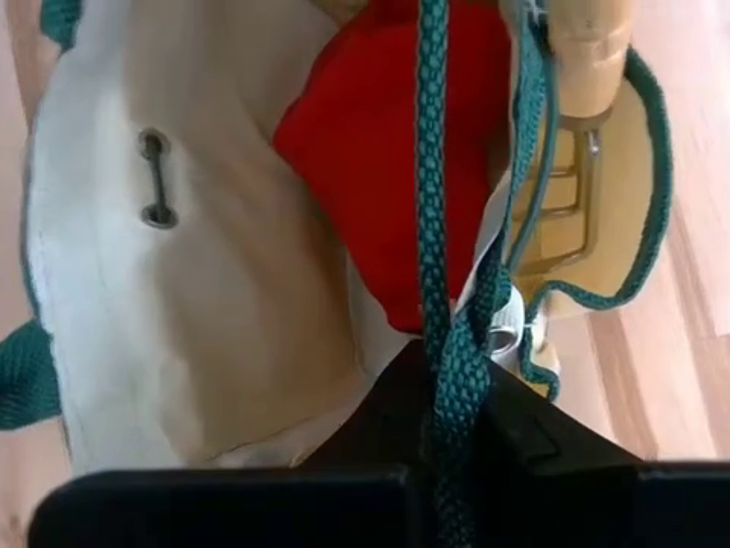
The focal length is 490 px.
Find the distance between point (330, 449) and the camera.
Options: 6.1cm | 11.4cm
6.1cm
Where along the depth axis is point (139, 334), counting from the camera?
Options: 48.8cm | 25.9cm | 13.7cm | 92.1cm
13.7cm
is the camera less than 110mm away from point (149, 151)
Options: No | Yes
No
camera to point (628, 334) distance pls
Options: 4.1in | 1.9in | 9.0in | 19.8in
9.0in
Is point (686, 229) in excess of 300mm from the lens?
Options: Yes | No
No
